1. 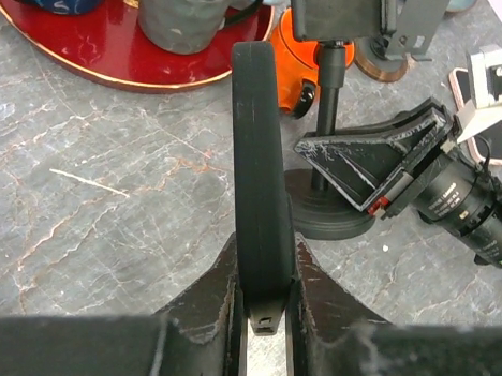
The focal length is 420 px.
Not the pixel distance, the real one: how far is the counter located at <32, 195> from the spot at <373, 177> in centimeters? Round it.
29 cm

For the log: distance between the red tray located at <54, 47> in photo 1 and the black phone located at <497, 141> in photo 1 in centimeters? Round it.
57 cm

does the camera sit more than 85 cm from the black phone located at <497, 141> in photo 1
no

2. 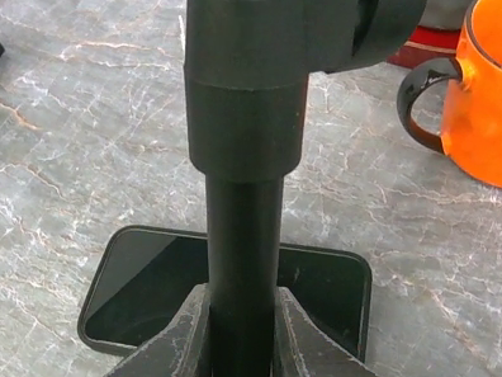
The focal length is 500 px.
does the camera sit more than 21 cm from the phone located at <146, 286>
yes

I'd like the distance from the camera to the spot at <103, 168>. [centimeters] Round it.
34 cm

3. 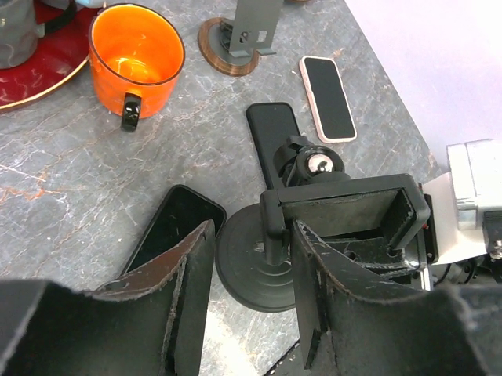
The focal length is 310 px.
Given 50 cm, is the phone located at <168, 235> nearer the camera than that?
yes

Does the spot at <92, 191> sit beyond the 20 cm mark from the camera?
yes

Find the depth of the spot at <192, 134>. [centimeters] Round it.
39 cm

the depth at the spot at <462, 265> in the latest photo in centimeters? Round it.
23 cm

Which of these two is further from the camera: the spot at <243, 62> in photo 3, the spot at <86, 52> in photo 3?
the spot at <243, 62> in photo 3

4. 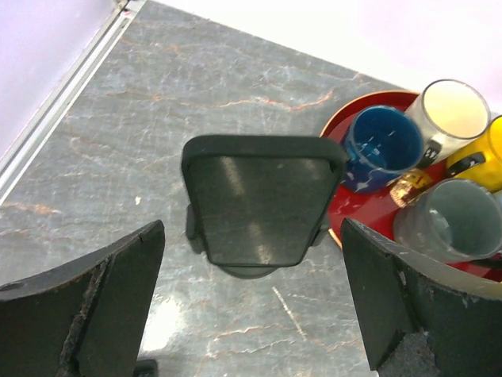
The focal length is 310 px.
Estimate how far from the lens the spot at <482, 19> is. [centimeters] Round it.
41 cm

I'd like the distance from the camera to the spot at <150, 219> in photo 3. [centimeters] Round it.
34 cm

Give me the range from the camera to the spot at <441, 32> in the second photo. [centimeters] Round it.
37 cm

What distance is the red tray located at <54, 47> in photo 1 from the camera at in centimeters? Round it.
41 cm

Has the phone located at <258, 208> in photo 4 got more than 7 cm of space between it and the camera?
yes

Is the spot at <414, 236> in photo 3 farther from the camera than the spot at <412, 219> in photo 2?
no

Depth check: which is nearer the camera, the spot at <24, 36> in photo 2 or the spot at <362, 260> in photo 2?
the spot at <362, 260> in photo 2

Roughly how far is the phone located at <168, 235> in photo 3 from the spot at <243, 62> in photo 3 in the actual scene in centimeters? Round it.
27 cm

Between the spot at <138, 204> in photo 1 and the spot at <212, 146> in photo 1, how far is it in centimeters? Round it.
10 cm

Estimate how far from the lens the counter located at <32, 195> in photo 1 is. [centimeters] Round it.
36 cm

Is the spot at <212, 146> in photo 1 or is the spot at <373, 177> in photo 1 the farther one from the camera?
the spot at <212, 146> in photo 1

